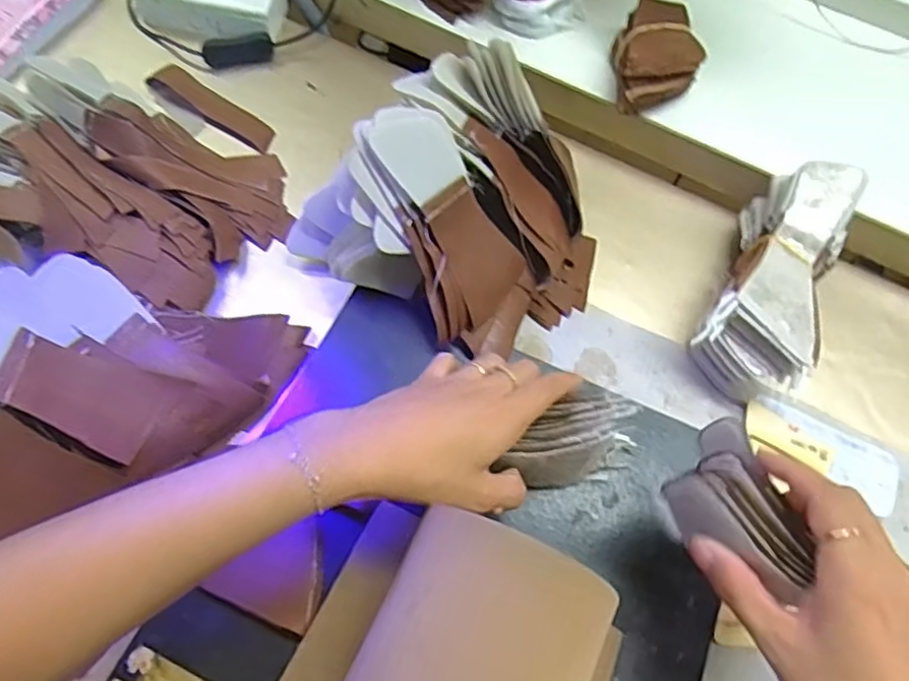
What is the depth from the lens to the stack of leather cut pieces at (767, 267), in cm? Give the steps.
Edge pixels: (831, 161), (734, 402)
Actual span across the line of sight ~ 18.6 cm
Span in pixels = sqrt((831 - 734)**2 + (402 - 161)**2) = 260 px
Focal length ~ 660 px
Distance from the camera = focal length * actual span / span in pixels = 660 * 18.6 / 260 = 47.2 cm
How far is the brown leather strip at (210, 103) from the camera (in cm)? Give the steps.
Edge pixels: (154, 71), (270, 146)
Actual span across the line of sight ~ 11.6 cm
Span in pixels = sqrt((270 - 154)**2 + (146 - 71)**2) = 138 px
Distance from the camera = focal length * actual span / span in pixels = 660 * 11.6 / 138 = 55.5 cm
